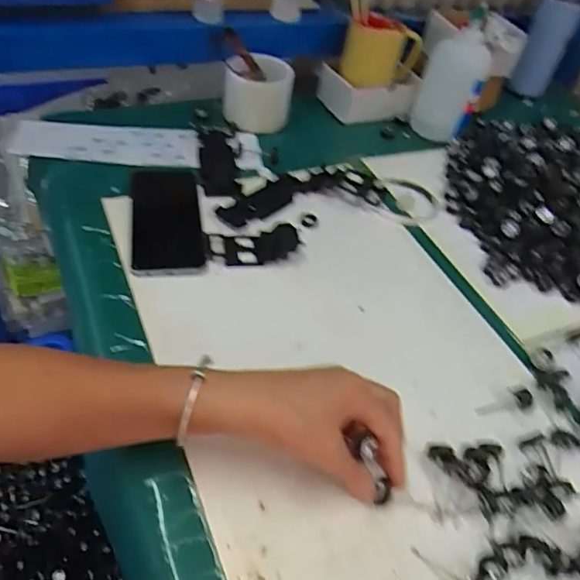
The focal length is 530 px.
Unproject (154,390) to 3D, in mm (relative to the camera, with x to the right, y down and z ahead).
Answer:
(-88, 65, 338)

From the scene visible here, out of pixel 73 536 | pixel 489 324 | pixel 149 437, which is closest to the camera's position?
pixel 149 437

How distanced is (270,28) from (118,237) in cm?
36.2

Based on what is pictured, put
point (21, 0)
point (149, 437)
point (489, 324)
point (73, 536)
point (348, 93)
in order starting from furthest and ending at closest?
point (73, 536)
point (348, 93)
point (21, 0)
point (489, 324)
point (149, 437)

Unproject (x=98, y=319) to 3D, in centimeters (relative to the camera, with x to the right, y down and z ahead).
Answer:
(-17.5, 2.7, 47.5)

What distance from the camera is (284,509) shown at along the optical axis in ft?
1.225

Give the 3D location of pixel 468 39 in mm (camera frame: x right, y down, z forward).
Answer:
(231, -325, 679)

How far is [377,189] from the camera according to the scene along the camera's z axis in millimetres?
639

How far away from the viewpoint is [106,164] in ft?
2.013

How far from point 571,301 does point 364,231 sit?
0.748 feet

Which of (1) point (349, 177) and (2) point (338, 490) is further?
(1) point (349, 177)

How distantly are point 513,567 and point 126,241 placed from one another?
50.8 cm

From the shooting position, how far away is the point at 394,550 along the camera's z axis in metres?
0.366

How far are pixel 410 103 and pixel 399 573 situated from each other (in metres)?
0.617

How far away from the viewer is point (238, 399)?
34.4cm

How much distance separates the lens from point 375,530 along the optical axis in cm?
37.1

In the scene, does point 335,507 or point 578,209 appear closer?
point 335,507

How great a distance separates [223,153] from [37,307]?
497 millimetres

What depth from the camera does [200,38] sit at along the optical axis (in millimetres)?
691

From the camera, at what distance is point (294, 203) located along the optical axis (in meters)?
0.605

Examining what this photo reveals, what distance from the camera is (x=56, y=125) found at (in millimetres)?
633

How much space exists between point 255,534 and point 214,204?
0.345 meters
